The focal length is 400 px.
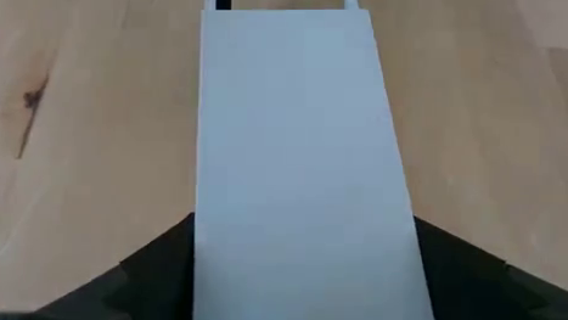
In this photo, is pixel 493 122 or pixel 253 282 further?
pixel 493 122

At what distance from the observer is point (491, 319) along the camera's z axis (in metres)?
0.070

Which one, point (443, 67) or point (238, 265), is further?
point (443, 67)

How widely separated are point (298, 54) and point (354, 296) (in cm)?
6.9

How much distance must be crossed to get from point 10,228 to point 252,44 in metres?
0.101

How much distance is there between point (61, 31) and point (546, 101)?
211 millimetres

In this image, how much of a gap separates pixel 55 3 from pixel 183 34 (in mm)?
62

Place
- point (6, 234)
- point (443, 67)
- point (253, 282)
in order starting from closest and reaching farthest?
point (253, 282) < point (6, 234) < point (443, 67)

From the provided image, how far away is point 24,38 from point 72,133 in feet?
0.182

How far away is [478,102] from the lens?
0.171 metres

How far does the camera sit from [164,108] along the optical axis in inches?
6.09

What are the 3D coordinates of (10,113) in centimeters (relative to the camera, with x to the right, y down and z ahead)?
(-10.6, -1.8, 14.7)

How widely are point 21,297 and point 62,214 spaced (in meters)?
0.029

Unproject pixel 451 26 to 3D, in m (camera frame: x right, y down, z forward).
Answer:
(0.078, -0.062, 0.190)

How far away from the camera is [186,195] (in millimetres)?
139

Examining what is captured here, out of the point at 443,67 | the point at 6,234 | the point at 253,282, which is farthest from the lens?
the point at 443,67

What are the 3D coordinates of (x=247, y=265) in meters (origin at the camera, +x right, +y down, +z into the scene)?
(-0.008, 0.022, 0.081)

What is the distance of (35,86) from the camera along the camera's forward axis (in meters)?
0.154

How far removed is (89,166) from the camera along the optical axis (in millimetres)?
141

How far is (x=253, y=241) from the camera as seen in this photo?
84 millimetres

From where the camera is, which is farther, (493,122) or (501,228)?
(493,122)

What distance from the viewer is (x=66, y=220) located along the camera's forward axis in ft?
0.429

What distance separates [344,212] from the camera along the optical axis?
0.294 ft
